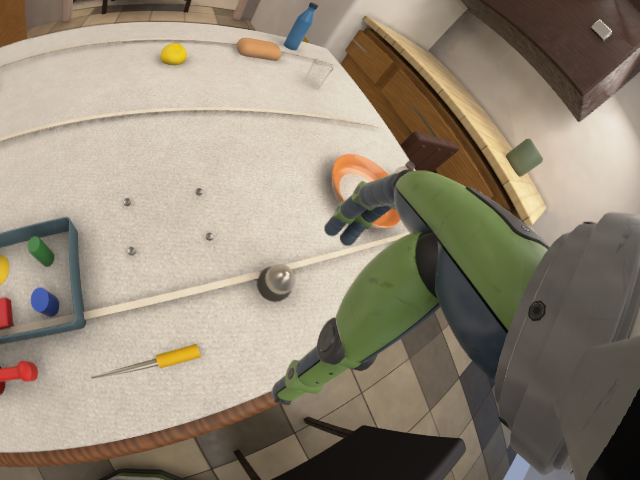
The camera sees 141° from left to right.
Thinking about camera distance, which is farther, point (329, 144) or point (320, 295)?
point (329, 144)

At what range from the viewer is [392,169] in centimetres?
71.8

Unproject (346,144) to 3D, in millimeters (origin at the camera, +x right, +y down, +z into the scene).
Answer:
(71, -255, 660)

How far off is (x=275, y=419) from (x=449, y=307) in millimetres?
1206

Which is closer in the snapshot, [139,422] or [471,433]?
[139,422]

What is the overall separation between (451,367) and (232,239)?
186.9 cm

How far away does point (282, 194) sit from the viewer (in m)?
0.483

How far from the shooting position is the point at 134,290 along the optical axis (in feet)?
0.945

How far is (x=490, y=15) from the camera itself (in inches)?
41.02

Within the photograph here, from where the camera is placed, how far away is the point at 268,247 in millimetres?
421

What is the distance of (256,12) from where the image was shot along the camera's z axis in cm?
231.6

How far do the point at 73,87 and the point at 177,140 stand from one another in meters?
0.349

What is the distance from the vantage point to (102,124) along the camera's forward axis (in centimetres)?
34.5

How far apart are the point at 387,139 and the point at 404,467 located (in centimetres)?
91.4

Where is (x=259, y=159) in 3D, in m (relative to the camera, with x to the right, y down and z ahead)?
(-0.121, -0.161, 0.493)

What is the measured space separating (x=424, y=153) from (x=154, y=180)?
39.28 inches

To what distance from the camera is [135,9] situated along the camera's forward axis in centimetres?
167.9

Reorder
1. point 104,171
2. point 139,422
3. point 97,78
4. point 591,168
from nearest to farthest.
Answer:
point 139,422
point 104,171
point 97,78
point 591,168

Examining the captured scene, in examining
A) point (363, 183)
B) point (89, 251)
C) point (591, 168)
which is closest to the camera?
point (363, 183)

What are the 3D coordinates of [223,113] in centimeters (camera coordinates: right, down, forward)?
(-21.3, -28.0, 50.2)

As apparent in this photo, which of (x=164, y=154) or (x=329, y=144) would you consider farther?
(x=329, y=144)

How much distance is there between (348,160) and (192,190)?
14.28 inches

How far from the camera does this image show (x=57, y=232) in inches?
9.63
